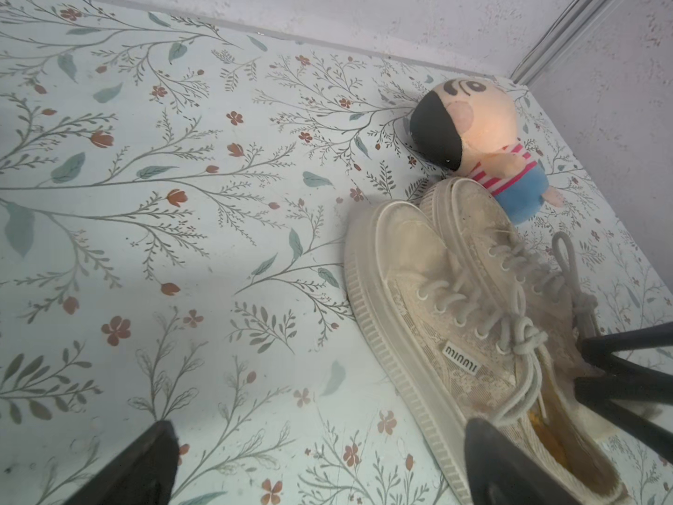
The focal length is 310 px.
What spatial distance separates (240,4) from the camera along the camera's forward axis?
39.0cm

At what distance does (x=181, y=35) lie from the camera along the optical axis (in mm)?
325

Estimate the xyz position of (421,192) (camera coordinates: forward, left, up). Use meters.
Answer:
(0.354, -0.094, 0.063)

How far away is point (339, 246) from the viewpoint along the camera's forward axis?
28.0 cm

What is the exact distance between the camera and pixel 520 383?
0.20 metres

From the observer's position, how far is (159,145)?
258 mm

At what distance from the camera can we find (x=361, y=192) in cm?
32.0

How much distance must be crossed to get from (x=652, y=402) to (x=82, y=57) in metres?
0.49

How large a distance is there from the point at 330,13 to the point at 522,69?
0.42 m

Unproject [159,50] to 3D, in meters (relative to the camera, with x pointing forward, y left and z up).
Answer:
(0.304, 0.173, 0.185)

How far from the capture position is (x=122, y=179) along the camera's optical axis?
234 mm

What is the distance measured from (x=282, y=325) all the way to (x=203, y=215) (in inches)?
4.02

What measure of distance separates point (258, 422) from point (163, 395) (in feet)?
0.19

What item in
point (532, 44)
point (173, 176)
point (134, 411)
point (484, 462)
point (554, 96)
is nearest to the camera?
point (484, 462)

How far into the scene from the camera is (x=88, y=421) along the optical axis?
0.17 meters

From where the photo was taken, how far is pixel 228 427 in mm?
190

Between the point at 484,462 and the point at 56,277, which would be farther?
the point at 56,277

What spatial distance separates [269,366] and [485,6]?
596 mm

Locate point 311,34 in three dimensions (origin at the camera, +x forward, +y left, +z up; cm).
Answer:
(44.4, 3.7, 28.7)

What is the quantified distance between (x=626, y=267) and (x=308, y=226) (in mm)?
466

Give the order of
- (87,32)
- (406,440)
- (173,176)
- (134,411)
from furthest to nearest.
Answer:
(87,32)
(173,176)
(406,440)
(134,411)

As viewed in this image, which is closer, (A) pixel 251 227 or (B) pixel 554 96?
(A) pixel 251 227

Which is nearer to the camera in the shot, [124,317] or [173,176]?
[124,317]
